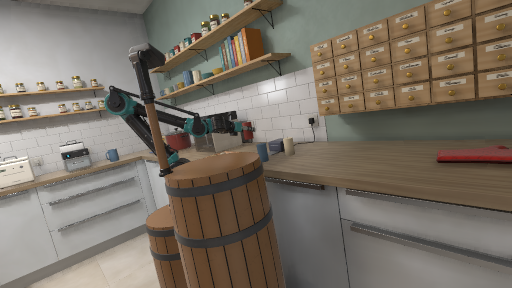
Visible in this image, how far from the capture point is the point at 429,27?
968 mm

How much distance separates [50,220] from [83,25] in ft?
7.23

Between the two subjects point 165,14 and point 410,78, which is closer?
point 410,78

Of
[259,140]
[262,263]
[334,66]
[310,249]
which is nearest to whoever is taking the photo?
[262,263]

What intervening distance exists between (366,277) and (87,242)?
8.508 ft

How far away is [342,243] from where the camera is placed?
3.319 ft

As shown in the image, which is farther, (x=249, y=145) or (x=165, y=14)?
(x=165, y=14)

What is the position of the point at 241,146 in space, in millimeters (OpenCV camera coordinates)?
(-124, 21, 2109)

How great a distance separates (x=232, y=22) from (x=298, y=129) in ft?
3.07

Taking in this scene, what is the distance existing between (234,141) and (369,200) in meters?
1.39

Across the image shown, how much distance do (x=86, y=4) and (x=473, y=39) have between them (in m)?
3.58

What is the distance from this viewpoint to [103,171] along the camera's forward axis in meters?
2.49

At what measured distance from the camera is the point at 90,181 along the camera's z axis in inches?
96.28

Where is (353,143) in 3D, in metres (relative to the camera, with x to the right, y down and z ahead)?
(0.573, -0.003, 1.447)

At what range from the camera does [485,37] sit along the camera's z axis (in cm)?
86.1

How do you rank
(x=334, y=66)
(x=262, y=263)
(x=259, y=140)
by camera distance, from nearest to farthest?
(x=262, y=263) → (x=334, y=66) → (x=259, y=140)

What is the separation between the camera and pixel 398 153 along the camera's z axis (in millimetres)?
1088

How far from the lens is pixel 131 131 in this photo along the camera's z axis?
3239 mm

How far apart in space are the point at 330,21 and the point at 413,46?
1.876ft

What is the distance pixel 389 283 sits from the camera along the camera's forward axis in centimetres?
89.7

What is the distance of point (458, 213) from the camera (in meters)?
0.69

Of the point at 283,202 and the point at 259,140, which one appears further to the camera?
the point at 259,140

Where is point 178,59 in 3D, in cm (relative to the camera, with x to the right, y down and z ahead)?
(-83.7, -91.3, 266.0)
